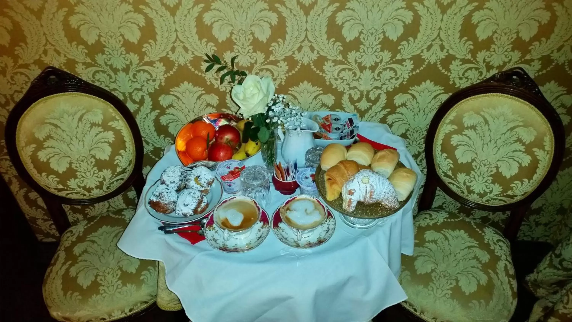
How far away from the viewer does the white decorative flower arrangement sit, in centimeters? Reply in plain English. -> The camera is separated from the white decorative flower arrangement by 93.9 cm.
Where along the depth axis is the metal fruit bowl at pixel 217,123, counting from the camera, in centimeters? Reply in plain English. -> The distance from the camera to the metal fruit bowl at pixel 217,123 is 123.7 cm.
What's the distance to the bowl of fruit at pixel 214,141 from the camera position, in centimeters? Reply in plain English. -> From the viewpoint of this photo, the bowl of fruit at pixel 214,141 is 113.0 cm away.
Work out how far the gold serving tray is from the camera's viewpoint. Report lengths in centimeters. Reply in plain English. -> The depth of the gold serving tray is 92.2 cm.
